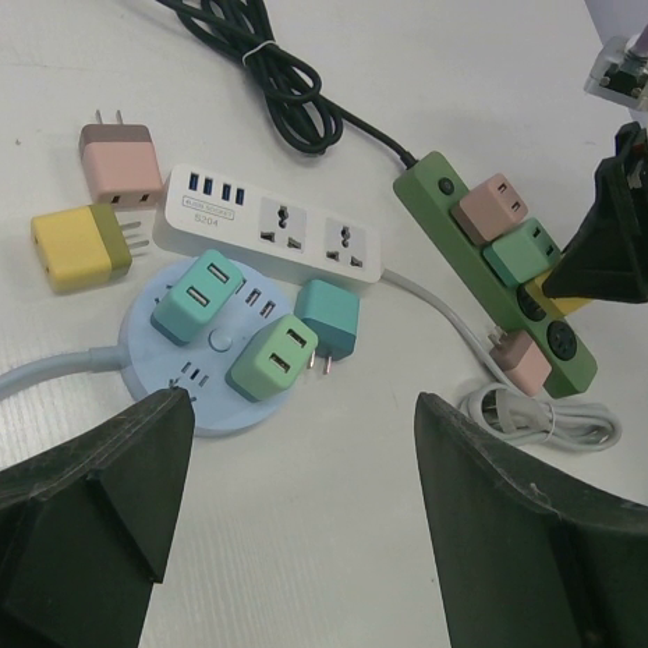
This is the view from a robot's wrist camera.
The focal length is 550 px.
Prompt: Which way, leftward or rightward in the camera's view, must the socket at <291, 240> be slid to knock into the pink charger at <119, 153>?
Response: leftward

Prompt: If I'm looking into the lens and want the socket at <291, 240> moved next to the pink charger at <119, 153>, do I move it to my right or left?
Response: right

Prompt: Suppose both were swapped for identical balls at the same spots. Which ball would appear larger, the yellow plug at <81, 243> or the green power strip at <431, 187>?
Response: the yellow plug

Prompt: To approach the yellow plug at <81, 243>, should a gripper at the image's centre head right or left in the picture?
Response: left

